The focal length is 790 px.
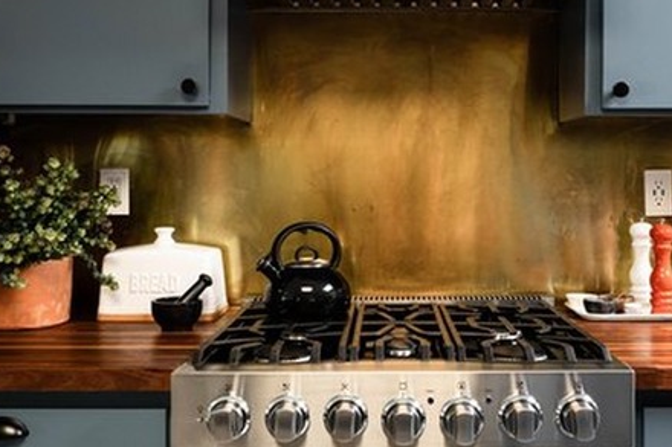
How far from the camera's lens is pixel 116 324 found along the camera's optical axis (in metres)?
1.87

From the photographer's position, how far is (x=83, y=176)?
6.83ft

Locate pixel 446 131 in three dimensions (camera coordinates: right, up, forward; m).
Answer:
(0.29, 0.24, 2.02)

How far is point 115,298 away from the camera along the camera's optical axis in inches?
75.1

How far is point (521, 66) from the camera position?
199 cm

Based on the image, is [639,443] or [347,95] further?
[347,95]

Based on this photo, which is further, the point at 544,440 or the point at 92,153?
the point at 92,153

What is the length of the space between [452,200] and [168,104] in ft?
2.46

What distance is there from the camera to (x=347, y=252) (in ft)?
6.72

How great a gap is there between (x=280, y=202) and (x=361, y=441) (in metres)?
0.83

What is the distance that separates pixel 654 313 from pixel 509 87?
664 millimetres

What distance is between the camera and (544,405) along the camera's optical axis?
1342 millimetres

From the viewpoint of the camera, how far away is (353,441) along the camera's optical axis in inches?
53.6

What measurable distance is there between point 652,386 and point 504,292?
70cm

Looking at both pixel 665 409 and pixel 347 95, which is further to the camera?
pixel 347 95

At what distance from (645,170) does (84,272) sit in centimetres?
147

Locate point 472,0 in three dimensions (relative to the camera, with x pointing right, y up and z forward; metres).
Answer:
(0.34, 0.56, 1.94)

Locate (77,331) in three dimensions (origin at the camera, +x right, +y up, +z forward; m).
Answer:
(-0.56, -0.23, 1.78)

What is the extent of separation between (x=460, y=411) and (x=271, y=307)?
0.60m

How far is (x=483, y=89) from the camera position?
6.57ft

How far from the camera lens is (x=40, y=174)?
208cm
